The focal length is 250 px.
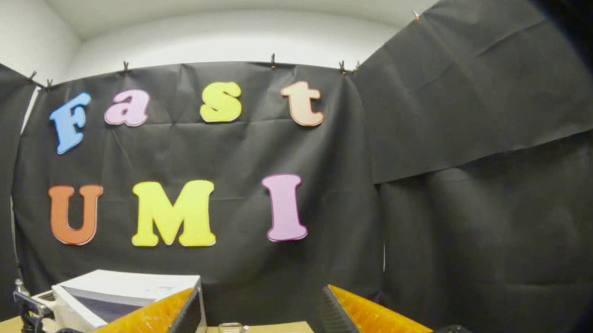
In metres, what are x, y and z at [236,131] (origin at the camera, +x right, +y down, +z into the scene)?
(-0.265, -0.184, 1.061)

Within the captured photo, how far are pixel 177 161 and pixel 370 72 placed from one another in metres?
1.101

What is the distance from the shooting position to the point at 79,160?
30.16 inches

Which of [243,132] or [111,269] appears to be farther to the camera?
[243,132]

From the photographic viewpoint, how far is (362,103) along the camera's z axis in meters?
1.263

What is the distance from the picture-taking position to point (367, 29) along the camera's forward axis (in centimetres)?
189.5

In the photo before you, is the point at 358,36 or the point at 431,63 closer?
the point at 431,63

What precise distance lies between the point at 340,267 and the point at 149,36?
219.9cm

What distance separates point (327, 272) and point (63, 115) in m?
1.554

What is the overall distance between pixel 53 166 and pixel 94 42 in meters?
1.564

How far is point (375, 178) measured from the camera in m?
1.123

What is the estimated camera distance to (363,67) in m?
1.255

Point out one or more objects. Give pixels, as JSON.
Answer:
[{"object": "microwave", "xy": [121, 296]}]

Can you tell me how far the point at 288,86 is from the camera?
1.212 meters

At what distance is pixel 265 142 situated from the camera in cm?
106.4

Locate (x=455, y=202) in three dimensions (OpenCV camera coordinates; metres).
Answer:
(0.558, 0.114, 0.703)

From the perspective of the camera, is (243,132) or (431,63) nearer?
(431,63)

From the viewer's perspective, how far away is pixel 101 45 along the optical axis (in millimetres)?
1308
